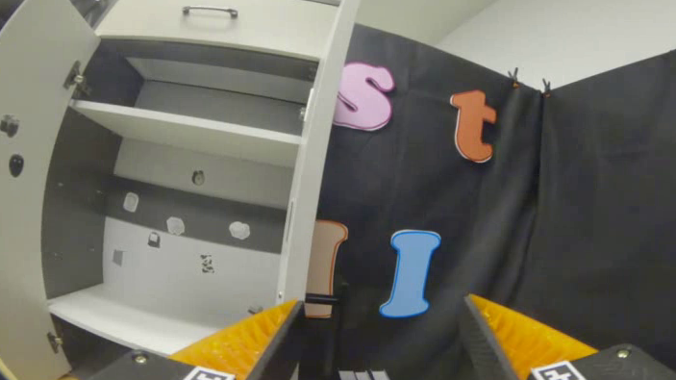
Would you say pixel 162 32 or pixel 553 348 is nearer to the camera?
pixel 553 348

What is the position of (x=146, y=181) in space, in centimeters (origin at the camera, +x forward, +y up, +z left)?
(66.4, 1.7, 48.2)

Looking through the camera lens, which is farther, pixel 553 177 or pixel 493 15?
pixel 493 15

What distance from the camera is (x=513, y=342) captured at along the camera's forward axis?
0.091 meters

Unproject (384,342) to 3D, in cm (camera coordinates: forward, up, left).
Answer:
(81.3, -52.0, -12.2)

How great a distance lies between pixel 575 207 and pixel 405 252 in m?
0.506

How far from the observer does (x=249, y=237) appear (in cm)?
71.6

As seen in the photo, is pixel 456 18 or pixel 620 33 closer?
pixel 620 33

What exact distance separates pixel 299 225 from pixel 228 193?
548mm

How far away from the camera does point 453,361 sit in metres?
0.809

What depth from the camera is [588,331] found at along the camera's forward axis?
511mm

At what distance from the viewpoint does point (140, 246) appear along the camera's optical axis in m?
0.647

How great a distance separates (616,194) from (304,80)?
814 mm

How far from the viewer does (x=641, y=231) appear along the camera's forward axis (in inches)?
17.83

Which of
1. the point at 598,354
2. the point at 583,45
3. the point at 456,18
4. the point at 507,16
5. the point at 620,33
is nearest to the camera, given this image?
the point at 598,354

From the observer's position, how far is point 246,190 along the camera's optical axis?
0.716 m

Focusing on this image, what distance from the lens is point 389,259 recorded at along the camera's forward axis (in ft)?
2.665

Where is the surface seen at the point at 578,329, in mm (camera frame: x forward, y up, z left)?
(544, -436, -607)

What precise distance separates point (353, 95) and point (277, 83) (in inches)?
9.96

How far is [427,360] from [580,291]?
521mm

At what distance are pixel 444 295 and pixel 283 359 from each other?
0.820 m

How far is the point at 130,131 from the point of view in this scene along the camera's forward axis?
0.563m

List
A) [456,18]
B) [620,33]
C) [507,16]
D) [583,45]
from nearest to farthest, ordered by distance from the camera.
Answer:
[620,33] → [583,45] → [507,16] → [456,18]
